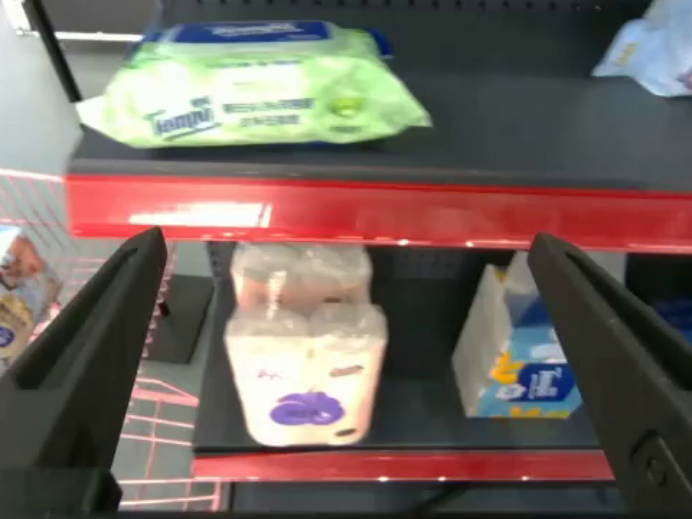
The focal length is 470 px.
Determine the distance from the point at (281,199) to the point at (166,224). (Unit: inches) Use a full sentence.
Answer: Between the point at (281,199) and the point at (166,224), the distance is 2.8 inches.
If I'm looking through this camera, how far away is the point at (307,336)? (Unit: inches) Use a full sentence.
Answer: Relative to the camera, the point at (307,336) sits at a depth of 18.7 inches.
Now determine: the white roll pack near (304,359) or the green wipes pack near (251,88), which is farther from the camera? Use a full sentence.
Answer: Depth comparison of the white roll pack near (304,359) and the green wipes pack near (251,88): the farther is the white roll pack.
From where this photo was taken, how far away is the point at (688,180)? (Unit: inches) Use a full sentence.
Answer: From the viewpoint of this photo, the point at (688,180) is 12.3 inches away.
Compared with the small tissue box near (511,359), is the point at (597,43) farther from the camera?
Answer: Nope.
Along the viewing direction, how far away is the point at (166,224)? (Unit: inches) Use a full sentence.
Answer: The distance from the camera to the point at (166,224) is 10.9 inches.
